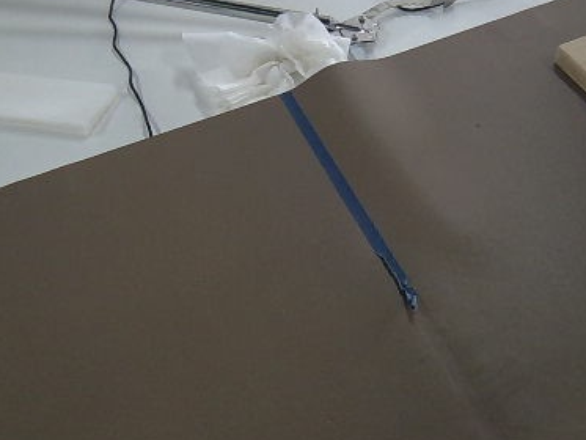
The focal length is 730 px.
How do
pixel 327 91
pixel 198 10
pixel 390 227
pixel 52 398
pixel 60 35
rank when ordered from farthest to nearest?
pixel 60 35 → pixel 198 10 → pixel 327 91 → pixel 390 227 → pixel 52 398

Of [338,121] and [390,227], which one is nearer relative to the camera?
[390,227]

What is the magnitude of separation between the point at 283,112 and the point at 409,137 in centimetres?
10.9

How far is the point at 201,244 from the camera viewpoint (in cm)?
52.3

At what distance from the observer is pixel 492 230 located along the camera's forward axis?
495 mm

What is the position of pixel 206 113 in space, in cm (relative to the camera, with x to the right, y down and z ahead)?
(-9.2, -11.3, 78.2)

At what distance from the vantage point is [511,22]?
64.4cm

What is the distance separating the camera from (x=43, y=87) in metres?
0.84

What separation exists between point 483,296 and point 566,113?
18.8 cm

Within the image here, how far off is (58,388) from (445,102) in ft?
1.18

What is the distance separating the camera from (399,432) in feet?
1.34

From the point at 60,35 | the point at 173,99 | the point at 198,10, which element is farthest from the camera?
the point at 60,35

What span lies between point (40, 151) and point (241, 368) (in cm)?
43.6

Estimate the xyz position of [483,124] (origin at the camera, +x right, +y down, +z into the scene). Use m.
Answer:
(0.148, -0.074, 0.564)

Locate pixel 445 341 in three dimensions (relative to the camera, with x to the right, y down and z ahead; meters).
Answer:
(0.093, 0.074, 0.443)

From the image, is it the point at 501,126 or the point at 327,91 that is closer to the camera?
the point at 501,126

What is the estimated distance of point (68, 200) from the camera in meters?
0.57

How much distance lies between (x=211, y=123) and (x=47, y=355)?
232 mm

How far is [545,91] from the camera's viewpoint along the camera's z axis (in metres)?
0.58

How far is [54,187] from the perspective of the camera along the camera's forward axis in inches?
23.05

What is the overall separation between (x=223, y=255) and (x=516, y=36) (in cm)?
32.6

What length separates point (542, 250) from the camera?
0.48 metres

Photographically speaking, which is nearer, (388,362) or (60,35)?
(388,362)
